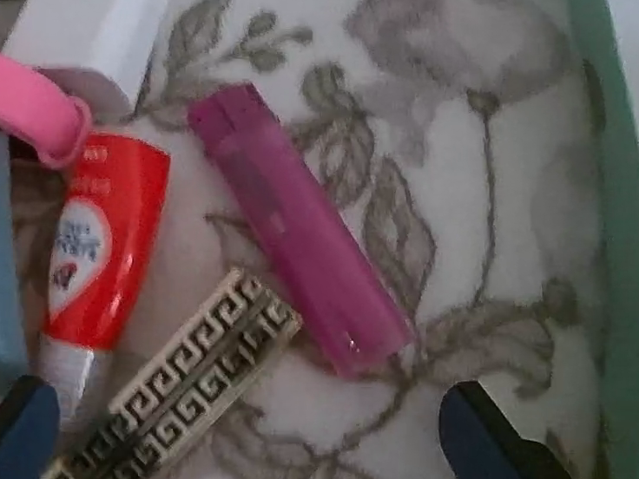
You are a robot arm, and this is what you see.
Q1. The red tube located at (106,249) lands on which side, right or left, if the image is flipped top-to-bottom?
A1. Left

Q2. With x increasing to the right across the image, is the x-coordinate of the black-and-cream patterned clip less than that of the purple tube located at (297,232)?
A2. Yes

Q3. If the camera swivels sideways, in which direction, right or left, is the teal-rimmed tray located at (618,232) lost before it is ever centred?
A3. Left

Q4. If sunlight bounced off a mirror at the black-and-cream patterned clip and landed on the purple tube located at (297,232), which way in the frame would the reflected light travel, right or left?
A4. Right

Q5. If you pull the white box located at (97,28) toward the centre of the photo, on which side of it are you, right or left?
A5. Right

